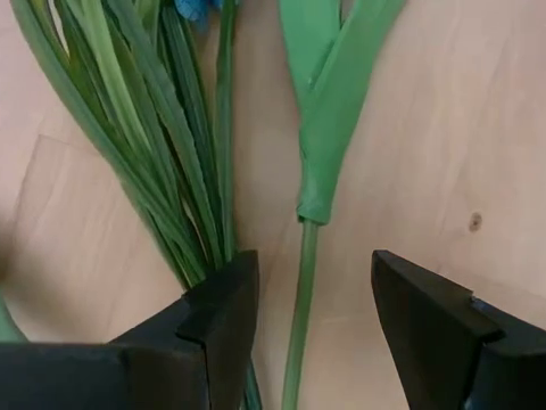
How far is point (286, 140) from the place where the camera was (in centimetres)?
12.1

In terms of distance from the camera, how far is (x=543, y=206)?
0.11m

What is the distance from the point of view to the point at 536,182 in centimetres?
11.0

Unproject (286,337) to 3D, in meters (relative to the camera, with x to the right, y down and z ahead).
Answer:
(0.004, 0.042, 0.117)

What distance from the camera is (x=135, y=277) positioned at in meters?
0.12

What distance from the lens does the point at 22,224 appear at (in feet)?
0.43

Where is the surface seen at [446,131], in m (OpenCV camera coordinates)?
(0.055, -0.023, 0.114)

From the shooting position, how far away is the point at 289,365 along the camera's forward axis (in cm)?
11.5

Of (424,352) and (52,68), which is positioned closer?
(424,352)

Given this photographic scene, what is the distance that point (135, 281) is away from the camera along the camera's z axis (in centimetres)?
12.4

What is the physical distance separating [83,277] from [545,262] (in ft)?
0.49

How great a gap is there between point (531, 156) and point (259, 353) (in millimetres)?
105

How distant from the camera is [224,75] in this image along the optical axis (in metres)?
0.12

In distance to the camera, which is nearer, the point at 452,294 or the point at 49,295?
the point at 452,294

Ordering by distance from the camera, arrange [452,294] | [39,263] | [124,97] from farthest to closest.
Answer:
[39,263] → [124,97] → [452,294]

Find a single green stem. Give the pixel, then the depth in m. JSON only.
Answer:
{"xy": [303, 306], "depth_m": 0.116}

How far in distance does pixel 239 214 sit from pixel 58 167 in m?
0.07

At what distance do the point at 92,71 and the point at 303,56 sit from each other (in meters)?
0.06
